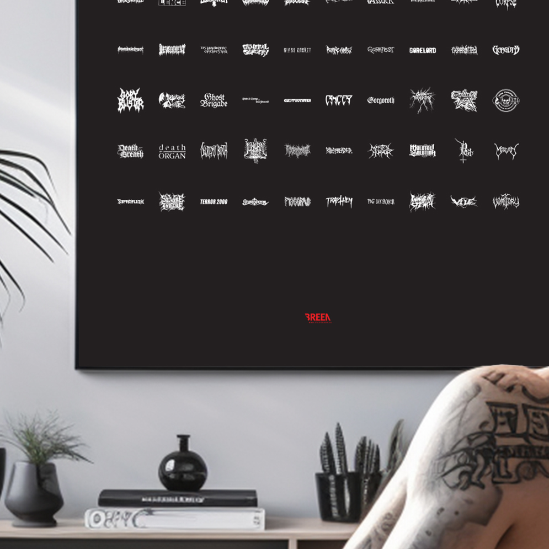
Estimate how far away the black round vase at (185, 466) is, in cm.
322.7
